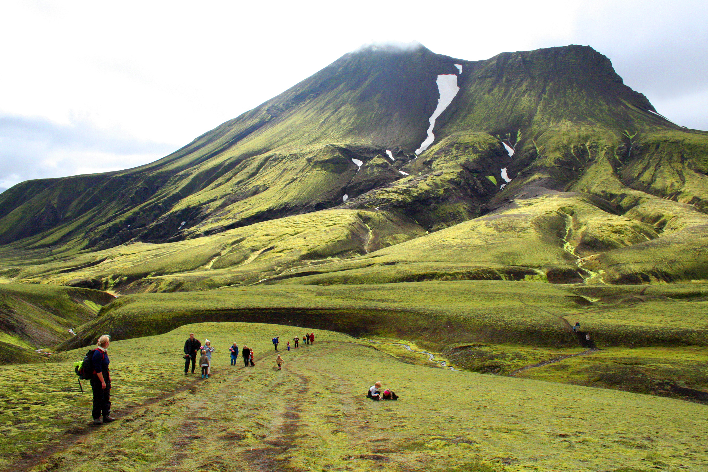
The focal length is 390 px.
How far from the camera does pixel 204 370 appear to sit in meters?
26.8

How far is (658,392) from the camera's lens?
38312 millimetres

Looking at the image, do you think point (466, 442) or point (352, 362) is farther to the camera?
point (352, 362)

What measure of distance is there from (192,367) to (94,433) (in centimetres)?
1331

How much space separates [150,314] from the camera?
241 feet

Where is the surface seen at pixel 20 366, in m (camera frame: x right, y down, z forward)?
(-22.10, 8.68, 26.05)

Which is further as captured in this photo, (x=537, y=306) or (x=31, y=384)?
(x=537, y=306)

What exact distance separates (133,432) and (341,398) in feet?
43.0

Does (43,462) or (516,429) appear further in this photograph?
(516,429)

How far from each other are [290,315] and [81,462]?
64235 mm

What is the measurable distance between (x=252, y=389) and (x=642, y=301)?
84692 millimetres

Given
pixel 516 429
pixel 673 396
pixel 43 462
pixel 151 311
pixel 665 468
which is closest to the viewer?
pixel 43 462

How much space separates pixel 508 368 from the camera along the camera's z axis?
4850 centimetres

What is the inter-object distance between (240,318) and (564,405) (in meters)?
60.1

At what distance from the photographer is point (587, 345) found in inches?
2263

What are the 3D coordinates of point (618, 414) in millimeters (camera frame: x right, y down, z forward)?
(17574, 11851, 26062)

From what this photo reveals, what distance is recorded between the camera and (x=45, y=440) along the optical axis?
549 inches

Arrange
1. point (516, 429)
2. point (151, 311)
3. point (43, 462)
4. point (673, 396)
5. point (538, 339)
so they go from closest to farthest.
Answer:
1. point (43, 462)
2. point (516, 429)
3. point (673, 396)
4. point (538, 339)
5. point (151, 311)

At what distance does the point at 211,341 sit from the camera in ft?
175

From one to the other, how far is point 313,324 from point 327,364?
108 feet

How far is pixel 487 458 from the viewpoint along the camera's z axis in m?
15.1

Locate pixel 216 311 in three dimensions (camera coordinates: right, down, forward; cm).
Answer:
(-2711, 1488, 7731)

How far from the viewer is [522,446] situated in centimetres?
1723
